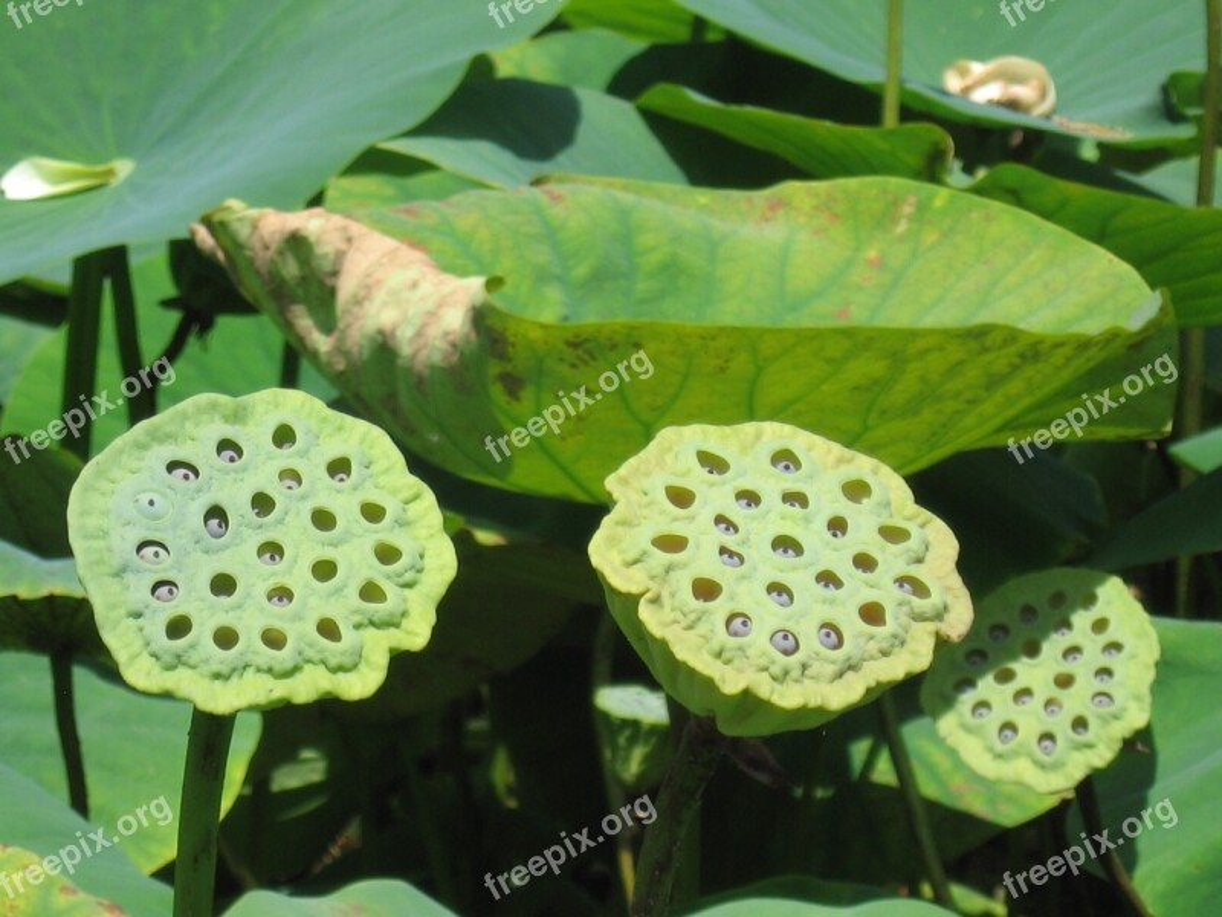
Operator: which one closer to camera, the large green lotus leaf at 701,323 or the point at 817,668?
Robot: The point at 817,668
Operator: Is the point at 872,609 at less than 0.3 m from the camera?
Robot: No
Operator: Farther one, the point at 358,98 or the pale green seed pod at 257,552?
Robot: The point at 358,98
Operator: What's the 3D distance the point at 358,98 to the large green lotus leaf at 701,323? A rough figure will do.
Robot: Roughly 0.24 m
Operator: How far back from the lens is the point at 327,769? A rough figure will do.
Robot: Roughly 1.21 m
